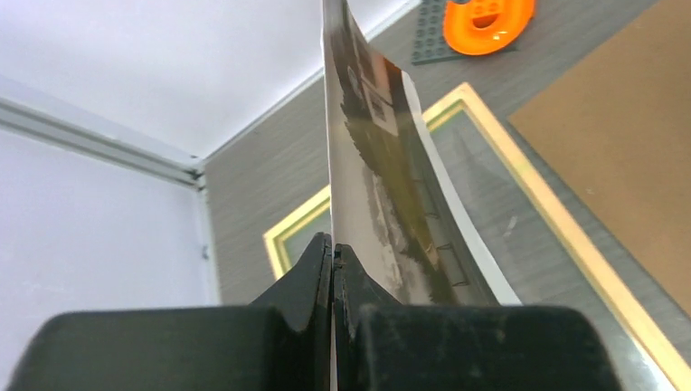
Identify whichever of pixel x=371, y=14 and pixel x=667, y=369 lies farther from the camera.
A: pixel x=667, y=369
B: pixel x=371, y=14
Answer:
B
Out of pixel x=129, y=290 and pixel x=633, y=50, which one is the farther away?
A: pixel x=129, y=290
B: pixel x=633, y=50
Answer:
A
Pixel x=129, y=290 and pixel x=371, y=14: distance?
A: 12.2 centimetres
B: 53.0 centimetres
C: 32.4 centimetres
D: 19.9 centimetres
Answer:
B
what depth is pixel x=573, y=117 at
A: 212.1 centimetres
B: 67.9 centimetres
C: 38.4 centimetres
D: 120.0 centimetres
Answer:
C
